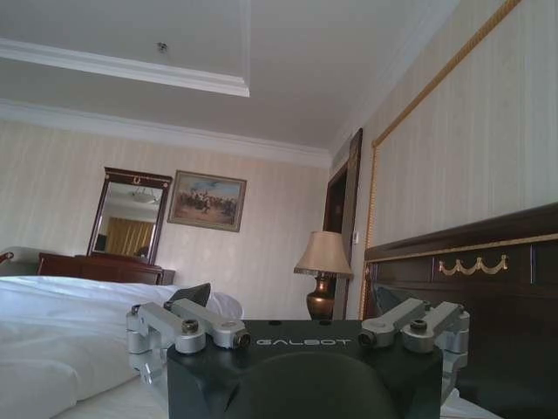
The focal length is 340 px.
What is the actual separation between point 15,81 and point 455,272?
4000 mm

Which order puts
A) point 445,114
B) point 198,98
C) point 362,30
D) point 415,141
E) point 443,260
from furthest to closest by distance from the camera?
point 198,98, point 362,30, point 415,141, point 445,114, point 443,260

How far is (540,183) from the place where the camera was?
897 mm

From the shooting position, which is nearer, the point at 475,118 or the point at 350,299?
the point at 475,118

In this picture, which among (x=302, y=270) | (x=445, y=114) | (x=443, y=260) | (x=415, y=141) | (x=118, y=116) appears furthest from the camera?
(x=118, y=116)

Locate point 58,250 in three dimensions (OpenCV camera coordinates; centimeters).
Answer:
(-222.5, 40.2, 349.1)

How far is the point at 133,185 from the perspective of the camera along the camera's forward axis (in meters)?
3.609

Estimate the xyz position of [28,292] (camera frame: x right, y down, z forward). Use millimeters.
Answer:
(-611, 203, 838)

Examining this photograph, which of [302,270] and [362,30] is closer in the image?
[362,30]

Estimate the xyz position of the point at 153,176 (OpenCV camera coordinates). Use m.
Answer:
(-1.301, -0.368, 3.644)

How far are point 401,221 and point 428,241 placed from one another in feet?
1.419

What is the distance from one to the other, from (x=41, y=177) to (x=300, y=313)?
310.9 cm

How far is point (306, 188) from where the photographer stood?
3817mm

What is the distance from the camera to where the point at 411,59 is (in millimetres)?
1931

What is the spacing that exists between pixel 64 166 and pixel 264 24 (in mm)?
2779

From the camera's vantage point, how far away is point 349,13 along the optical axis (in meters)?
1.943

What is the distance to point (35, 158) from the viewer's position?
364.8 cm

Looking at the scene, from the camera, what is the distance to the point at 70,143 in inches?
146.03

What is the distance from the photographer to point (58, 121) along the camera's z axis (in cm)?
374.1

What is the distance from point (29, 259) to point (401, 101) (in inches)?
126.92

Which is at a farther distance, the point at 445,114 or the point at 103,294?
the point at 445,114

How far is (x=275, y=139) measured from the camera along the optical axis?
378.7 centimetres

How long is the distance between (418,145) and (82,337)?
5.244 ft
